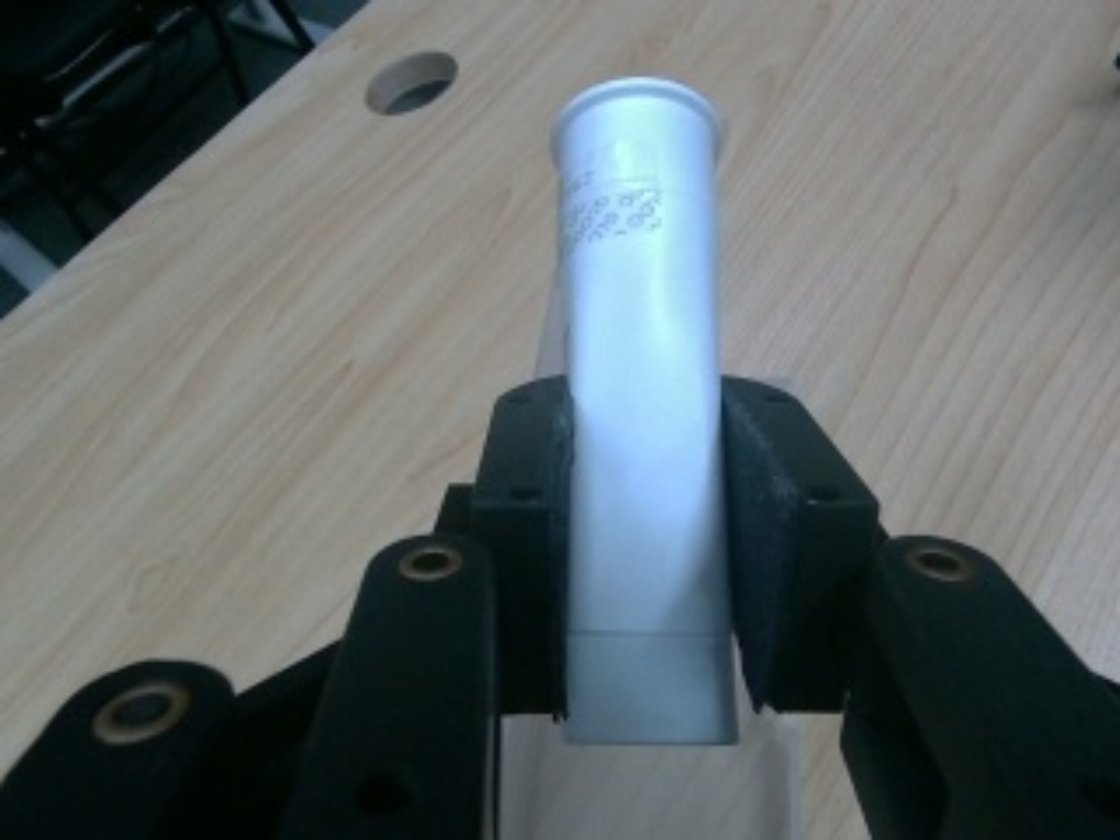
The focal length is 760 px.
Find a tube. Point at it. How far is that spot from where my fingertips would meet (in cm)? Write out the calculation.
Where the fingertips would meet: pixel (635, 471), depth ≈ 11.4 cm
Tube: pixel (642, 400), depth ≈ 9.9 cm
Forward = object depth - fingertip depth = 9.9 - 11.4 = -1.5 cm
Right of the fingertips ≈ 0.0 cm
Down from the fingertips ≈ -1.0 cm
Total distance = sqrt(forward^2 + right^2 + down^2) = sqrt((-1.5)^2 + 0.0^2 + (-1.0)^2) = 1.8 cm
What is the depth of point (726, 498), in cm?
9.8
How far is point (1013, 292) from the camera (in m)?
0.235
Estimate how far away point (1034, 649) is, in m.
0.061
